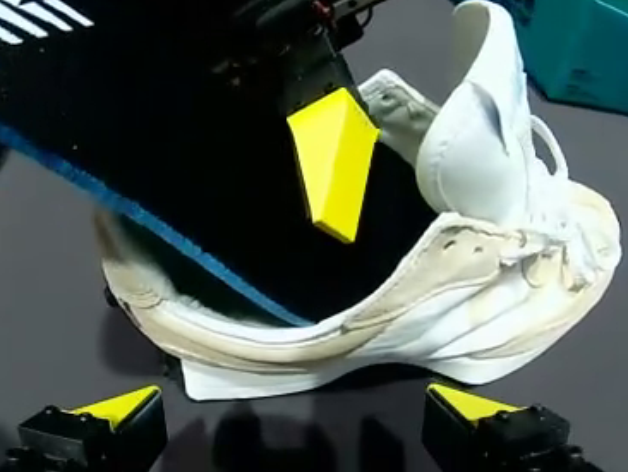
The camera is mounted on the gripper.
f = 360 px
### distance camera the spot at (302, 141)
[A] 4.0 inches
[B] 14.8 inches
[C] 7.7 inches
A

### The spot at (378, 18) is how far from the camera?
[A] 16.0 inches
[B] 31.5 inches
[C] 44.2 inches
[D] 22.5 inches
A

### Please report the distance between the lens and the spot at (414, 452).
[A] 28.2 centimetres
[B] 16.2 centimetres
B

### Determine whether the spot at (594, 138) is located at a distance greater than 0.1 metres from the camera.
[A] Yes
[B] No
A

